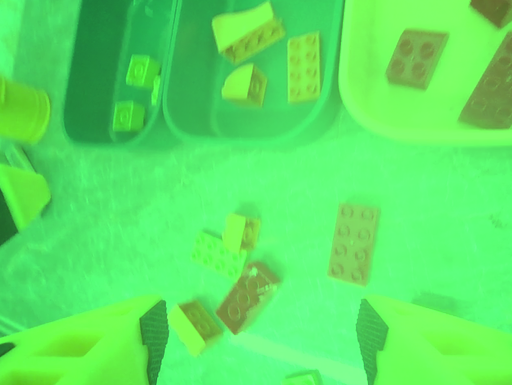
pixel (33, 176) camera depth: 0.179 metres
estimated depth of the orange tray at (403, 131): 0.200 metres
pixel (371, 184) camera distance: 0.270 metres
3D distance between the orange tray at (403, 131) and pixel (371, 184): 0.077 metres
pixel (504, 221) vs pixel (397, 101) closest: pixel (504, 221)
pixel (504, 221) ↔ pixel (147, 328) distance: 0.252 metres
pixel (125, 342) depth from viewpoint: 0.067 metres
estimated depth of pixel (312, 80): 0.292 metres
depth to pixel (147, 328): 0.079 metres
